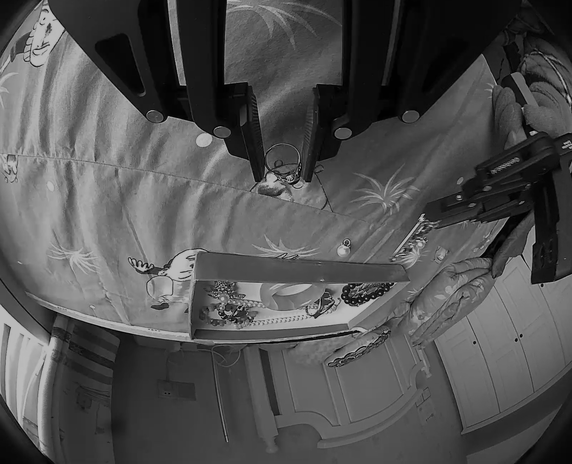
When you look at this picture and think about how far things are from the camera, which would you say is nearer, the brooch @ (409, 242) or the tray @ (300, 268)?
The tray.
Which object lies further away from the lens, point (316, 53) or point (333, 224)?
Point (333, 224).
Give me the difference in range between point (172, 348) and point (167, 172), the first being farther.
Roughly 57.6 cm.
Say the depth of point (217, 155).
Roughly 13.4 cm.
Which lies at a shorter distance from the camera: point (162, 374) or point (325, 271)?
Point (325, 271).
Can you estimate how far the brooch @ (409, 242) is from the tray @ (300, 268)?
Roughly 16.2 cm.
